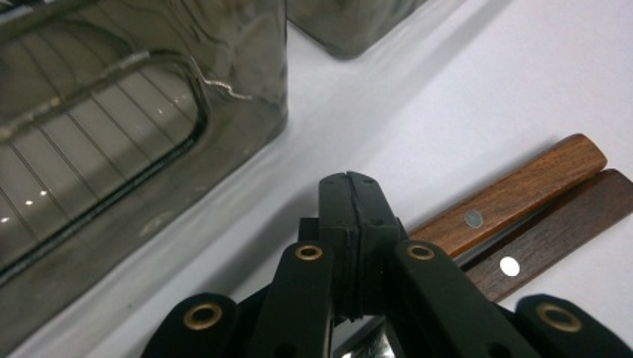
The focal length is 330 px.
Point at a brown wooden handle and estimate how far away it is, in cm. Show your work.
Pixel: (571, 163)
Edges: (497, 181), (520, 218)
Size in the image = sqrt((520 - 497)^2 + (218 - 181)^2) = 44 px
Actual size: about 1.4 cm
Depth = focal length * actual size / size in the image = 330 * 1.4 / 44 = 10.5 cm
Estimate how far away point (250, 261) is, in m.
0.11
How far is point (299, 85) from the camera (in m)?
0.14
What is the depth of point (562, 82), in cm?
14.5
